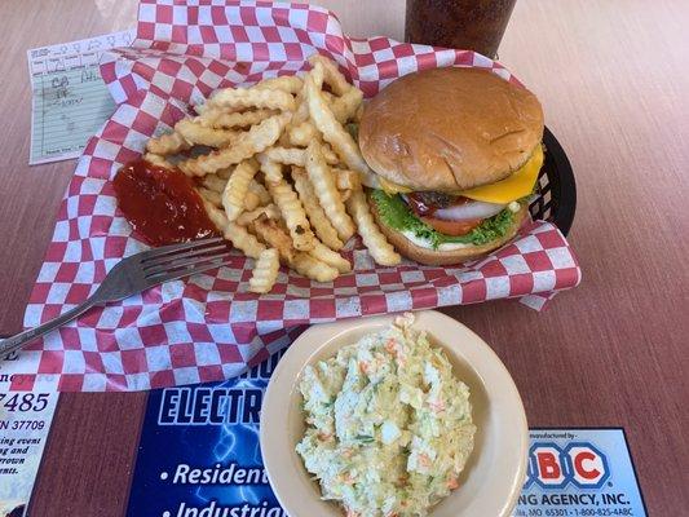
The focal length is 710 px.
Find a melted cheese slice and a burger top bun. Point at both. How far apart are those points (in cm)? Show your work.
Melted cheese slice: pixel (495, 189), depth ≈ 42.9 cm
Burger top bun: pixel (450, 129), depth ≈ 41.5 cm
Difference across the image ≈ 4.5 cm
Depth difference = 42.9 - 41.5 = 1.4 cm
Total distance = √(difference across the image² + depth difference²) = √(4.5² + 1.4²) = 4.7 cm
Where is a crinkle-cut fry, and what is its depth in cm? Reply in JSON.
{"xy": [238, 147], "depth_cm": 44.0}
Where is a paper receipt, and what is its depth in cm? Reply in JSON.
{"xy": [69, 96], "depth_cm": 54.1}
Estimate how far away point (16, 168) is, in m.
0.50
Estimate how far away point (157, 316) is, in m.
0.40
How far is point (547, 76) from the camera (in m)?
0.57
